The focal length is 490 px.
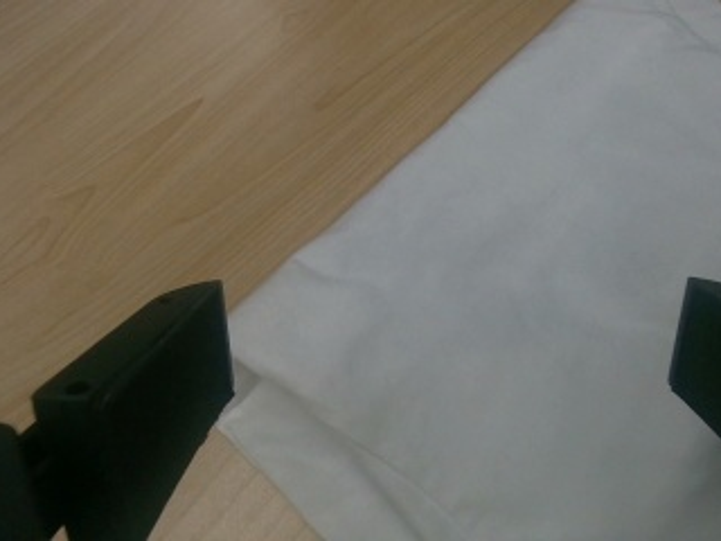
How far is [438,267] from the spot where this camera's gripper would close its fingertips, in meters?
0.109

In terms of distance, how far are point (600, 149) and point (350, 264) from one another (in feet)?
0.452

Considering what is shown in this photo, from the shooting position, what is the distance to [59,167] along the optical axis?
0.852 feet

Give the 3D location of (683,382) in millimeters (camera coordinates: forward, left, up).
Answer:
(91, -63, -22)

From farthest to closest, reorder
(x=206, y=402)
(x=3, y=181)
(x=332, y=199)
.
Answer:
(x=3, y=181) → (x=332, y=199) → (x=206, y=402)

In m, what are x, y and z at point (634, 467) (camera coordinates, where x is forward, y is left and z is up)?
(0.179, -0.105, -0.076)

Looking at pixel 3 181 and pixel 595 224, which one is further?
pixel 3 181

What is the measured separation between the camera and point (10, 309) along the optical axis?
9.06 inches

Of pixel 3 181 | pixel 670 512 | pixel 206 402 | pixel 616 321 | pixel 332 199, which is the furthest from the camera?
pixel 3 181

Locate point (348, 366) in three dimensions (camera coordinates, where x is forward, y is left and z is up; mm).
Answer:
(203, 5, -40)

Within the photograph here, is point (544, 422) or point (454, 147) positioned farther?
point (454, 147)

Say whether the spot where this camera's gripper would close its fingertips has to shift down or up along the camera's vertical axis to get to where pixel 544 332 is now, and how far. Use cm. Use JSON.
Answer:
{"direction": "down", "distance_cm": 2.0}

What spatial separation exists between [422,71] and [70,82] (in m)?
0.196

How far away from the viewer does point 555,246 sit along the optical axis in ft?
0.713

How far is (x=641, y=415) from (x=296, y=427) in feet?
0.452

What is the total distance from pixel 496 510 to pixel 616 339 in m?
0.086

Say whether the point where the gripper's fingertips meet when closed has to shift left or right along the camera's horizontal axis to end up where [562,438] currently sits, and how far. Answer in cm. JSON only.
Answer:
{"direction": "right", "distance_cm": 6.0}

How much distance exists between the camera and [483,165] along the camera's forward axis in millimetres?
237

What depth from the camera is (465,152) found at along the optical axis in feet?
0.790

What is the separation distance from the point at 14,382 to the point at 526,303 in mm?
221

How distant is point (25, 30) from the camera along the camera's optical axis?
0.302m

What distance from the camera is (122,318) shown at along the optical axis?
224mm

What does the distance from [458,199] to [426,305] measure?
0.056m

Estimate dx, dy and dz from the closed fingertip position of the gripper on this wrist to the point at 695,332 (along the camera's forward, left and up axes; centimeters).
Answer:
(-2.5, -4.4, -0.5)

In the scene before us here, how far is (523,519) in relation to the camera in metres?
0.176

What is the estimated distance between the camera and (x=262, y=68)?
0.275 m

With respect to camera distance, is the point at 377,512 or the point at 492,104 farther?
the point at 492,104
